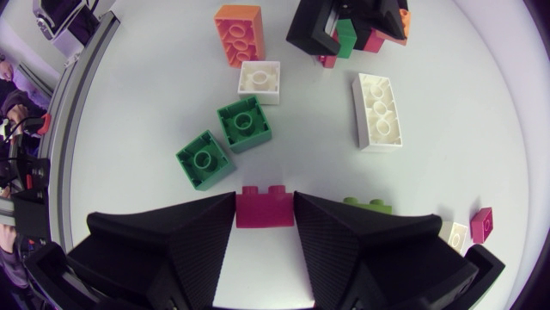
What's the distance from my viewpoint to the spot at (387, 109)? Answer: Roughly 136 mm
What's the distance from my viewpoint to the spot at (196, 231)? Answer: Roughly 75 mm
What's the distance from my viewpoint to the dark red brick @ (264, 207)? Answer: Roughly 142 mm
What's the distance from my viewpoint to the long white brick @ (377, 111)? Answer: Roughly 143 mm
